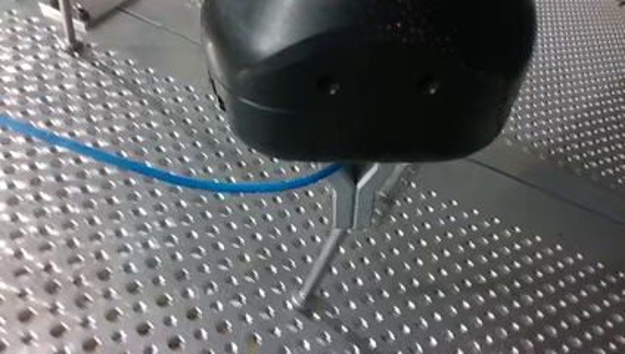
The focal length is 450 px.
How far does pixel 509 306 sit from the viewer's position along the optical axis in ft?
1.11

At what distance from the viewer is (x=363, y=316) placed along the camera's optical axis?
30.1 cm

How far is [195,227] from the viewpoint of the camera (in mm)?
313

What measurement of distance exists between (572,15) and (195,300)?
0.82m

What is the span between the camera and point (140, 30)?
444 millimetres

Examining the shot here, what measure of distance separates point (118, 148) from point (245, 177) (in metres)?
0.10

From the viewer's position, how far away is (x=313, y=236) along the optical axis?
0.34 meters

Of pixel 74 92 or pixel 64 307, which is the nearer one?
pixel 64 307

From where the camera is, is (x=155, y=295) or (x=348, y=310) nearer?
(x=155, y=295)

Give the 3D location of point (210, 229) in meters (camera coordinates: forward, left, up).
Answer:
(0.317, 0.075, -0.030)

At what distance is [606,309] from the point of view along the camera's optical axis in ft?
1.19

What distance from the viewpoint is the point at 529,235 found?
1.302ft

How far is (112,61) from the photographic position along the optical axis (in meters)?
0.40

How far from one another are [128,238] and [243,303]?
0.09 meters

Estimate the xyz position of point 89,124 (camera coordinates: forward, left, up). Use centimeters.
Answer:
(34.9, 17.6, 4.8)

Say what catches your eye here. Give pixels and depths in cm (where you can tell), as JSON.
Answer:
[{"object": "blue cable", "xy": [148, 171]}, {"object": "thin post", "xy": [317, 270], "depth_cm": 26.8}]

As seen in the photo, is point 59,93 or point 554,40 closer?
point 59,93

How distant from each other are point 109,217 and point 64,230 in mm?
28
